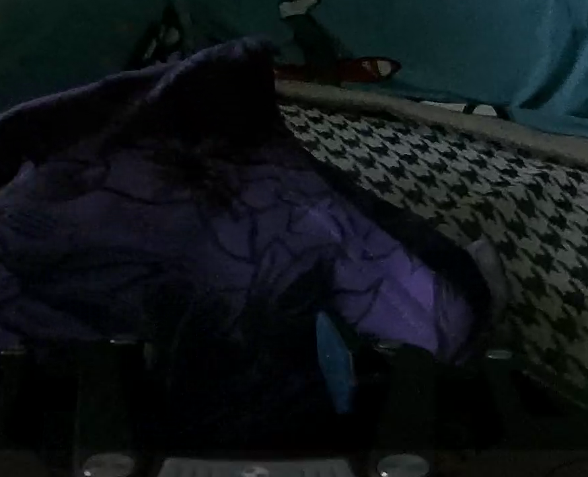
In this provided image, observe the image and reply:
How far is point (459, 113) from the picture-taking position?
38.7cm

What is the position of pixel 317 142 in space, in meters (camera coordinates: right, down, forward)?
(0.019, -0.076, 0.386)

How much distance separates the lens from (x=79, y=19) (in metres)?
0.432

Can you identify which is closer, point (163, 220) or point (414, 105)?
point (163, 220)

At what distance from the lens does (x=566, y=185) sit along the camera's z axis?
31.7 centimetres

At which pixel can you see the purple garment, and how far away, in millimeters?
(143, 220), 197 millimeters

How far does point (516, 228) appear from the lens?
0.931 ft

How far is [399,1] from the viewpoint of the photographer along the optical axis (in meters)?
0.414

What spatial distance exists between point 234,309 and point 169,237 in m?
0.044

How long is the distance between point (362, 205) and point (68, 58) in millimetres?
372

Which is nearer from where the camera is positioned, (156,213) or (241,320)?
(241,320)

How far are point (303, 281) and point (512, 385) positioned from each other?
0.355ft

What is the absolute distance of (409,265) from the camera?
17.7cm

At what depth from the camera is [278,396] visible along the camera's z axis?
14.0 cm

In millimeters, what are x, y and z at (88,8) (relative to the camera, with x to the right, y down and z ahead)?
(-208, -233, 436)

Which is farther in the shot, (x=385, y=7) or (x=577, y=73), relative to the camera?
(x=385, y=7)

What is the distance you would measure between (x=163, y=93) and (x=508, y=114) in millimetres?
278

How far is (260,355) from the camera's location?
153 millimetres
